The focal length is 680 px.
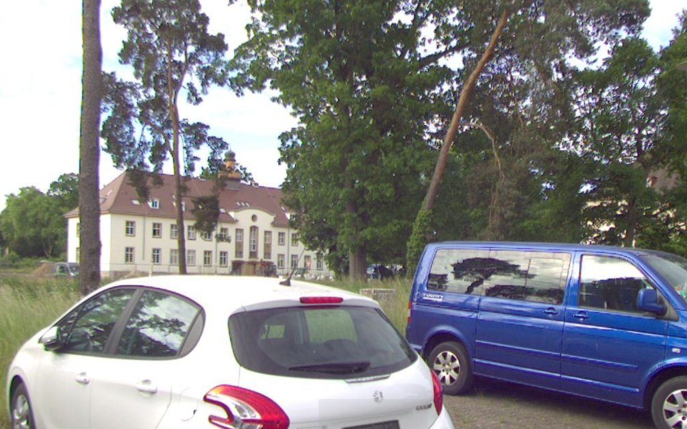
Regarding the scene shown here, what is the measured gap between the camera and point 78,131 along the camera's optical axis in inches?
612

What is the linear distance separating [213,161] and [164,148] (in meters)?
4.03

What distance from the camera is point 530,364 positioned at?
7746mm

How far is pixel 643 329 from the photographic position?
6.88 metres

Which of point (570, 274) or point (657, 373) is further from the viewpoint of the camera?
point (570, 274)

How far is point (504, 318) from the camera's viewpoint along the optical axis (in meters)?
8.08

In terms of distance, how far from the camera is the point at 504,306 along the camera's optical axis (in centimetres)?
811

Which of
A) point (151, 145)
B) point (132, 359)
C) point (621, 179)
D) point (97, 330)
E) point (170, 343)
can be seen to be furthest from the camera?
point (151, 145)

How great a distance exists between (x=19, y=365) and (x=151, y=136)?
47.7 meters

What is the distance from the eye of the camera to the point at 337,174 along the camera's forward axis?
146ft

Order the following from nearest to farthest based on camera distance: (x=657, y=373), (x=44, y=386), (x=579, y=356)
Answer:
(x=44, y=386) < (x=657, y=373) < (x=579, y=356)

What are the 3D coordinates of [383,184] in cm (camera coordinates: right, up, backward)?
(224, 156, -3821)

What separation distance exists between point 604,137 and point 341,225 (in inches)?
775

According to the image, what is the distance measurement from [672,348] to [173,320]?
5098 millimetres

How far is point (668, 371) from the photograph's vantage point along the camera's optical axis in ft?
22.6

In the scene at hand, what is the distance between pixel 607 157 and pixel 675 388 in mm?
37455

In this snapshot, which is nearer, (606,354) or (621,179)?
(606,354)

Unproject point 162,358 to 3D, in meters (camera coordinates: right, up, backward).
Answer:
(-0.98, -0.75, -3.64)

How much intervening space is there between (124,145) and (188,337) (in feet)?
164

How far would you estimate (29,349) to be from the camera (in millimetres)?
5076

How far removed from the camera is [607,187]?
45344mm

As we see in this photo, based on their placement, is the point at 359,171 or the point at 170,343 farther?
the point at 359,171

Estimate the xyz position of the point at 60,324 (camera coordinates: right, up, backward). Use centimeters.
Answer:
(-201, -75, -479)
